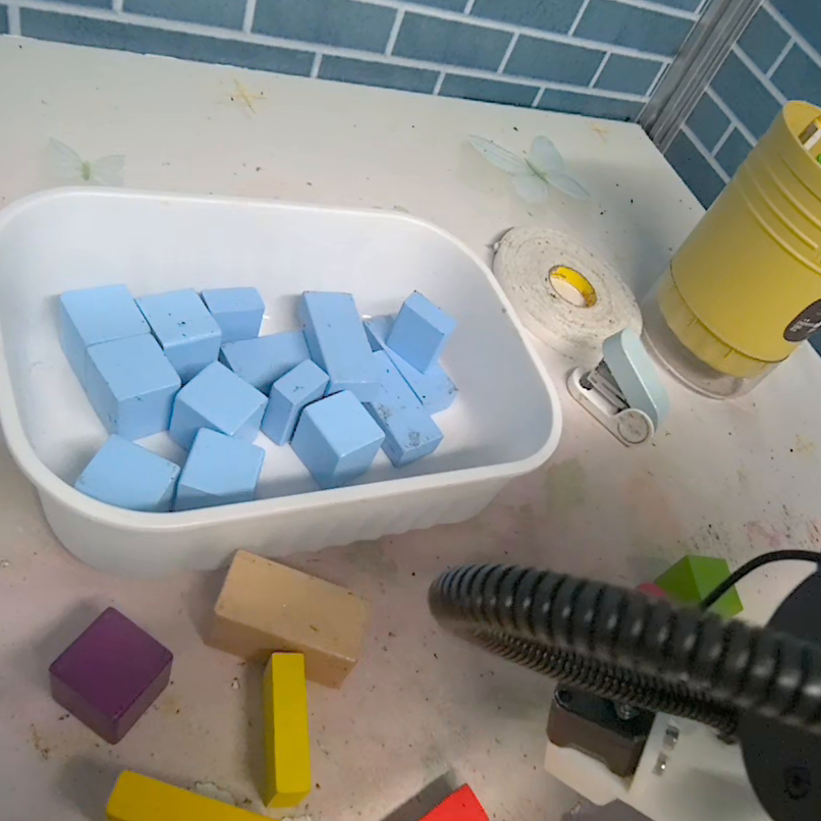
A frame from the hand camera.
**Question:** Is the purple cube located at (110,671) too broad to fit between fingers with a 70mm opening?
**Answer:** No

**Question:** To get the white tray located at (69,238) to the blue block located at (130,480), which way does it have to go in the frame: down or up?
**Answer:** down

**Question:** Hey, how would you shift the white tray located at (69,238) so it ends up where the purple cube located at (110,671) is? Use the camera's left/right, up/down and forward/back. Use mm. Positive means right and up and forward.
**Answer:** +46, -163, -60

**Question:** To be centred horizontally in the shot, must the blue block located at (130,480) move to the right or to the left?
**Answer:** right

